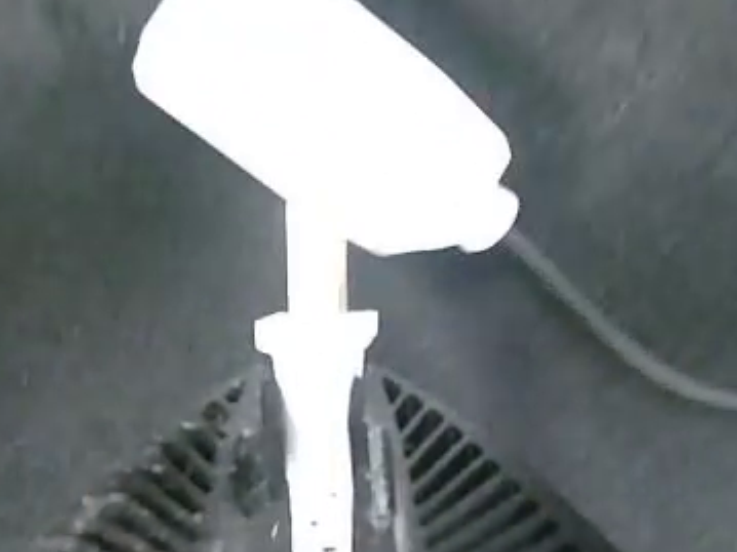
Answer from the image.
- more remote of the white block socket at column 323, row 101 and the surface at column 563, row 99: the surface at column 563, row 99
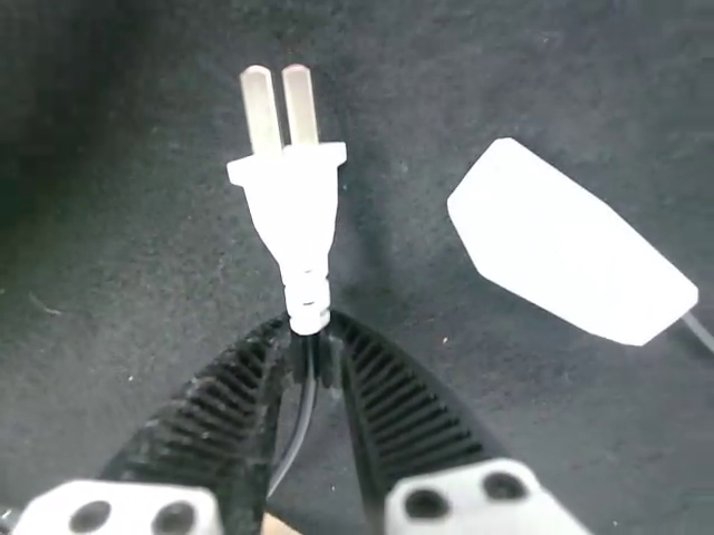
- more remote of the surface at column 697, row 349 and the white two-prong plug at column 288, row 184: the surface at column 697, row 349
